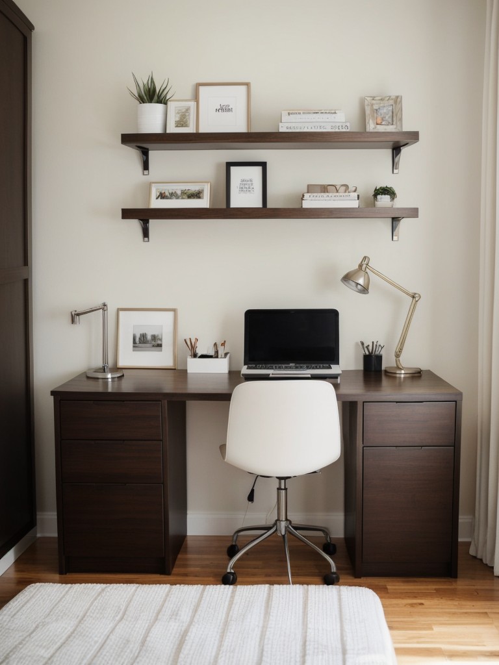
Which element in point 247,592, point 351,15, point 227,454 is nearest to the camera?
point 247,592

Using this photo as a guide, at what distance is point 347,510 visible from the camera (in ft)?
10.4

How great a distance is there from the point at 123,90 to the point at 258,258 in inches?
40.5

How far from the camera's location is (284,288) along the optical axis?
10.6ft

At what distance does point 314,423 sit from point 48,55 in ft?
7.11

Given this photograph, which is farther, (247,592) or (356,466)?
(356,466)

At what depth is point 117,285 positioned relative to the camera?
3266 millimetres

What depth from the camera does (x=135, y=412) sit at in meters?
2.78

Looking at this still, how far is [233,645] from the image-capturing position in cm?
139

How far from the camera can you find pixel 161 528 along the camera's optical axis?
283cm

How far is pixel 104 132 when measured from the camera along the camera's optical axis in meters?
3.19

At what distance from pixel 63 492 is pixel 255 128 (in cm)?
188

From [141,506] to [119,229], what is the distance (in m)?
1.33

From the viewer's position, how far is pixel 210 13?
123 inches

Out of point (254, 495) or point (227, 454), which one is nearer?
point (227, 454)

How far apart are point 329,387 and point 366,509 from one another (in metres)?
0.64

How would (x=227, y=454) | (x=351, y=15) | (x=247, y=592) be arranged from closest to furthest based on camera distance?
(x=247, y=592), (x=227, y=454), (x=351, y=15)

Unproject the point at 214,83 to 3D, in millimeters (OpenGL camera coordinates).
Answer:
(-166, 1171, -3104)

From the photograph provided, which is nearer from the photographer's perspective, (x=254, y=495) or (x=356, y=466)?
(x=356, y=466)

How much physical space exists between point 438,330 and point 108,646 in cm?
229

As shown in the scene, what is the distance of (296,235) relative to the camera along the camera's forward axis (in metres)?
3.20

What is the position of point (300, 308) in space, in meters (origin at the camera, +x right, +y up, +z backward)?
(0.25, 0.12, -3.25)

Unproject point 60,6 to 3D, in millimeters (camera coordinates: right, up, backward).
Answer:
(-899, 1556, -3146)
